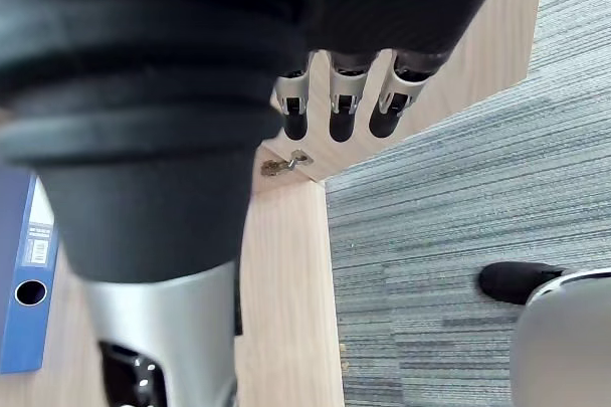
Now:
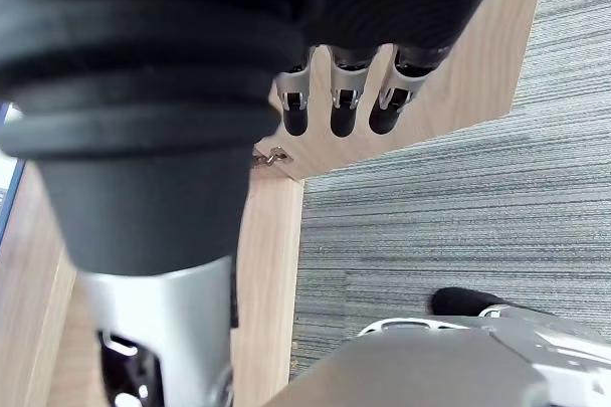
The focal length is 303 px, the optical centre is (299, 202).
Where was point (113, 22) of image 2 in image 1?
on the gripper
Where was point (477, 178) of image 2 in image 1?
[503, 148]
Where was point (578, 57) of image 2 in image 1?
[584, 13]
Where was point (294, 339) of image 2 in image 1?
[341, 340]
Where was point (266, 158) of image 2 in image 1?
[287, 162]
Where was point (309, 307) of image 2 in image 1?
[350, 306]
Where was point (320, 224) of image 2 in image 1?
[347, 222]
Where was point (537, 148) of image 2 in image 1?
[560, 108]
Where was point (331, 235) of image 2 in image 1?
[361, 230]
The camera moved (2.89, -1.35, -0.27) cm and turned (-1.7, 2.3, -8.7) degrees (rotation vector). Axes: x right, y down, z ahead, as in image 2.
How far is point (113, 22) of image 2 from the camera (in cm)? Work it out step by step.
Match in image 1: it moves with the camera, so can't triangulate
Depth by eye ~ 4.3 cm
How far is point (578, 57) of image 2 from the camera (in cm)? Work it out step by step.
Match in image 1: (584, 13)
Lens distortion: too large to triangulate
Depth by eye ~ 54.8 cm
